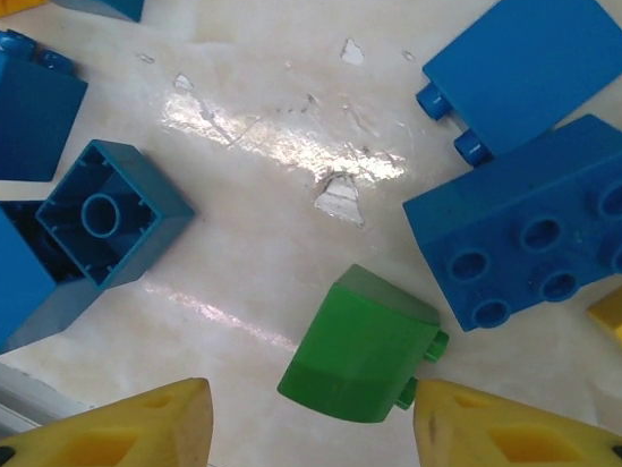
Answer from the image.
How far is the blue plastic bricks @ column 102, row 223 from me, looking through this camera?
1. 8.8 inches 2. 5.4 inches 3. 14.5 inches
2.
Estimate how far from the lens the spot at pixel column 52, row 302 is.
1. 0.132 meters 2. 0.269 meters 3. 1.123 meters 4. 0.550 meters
1.
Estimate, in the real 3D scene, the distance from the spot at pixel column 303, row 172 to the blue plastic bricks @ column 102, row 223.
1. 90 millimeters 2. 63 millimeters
2.
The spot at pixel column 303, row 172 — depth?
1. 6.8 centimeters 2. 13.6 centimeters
2.
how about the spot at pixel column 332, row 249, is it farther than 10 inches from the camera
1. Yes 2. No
2.
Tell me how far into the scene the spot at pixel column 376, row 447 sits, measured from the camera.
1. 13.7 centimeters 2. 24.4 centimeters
1.
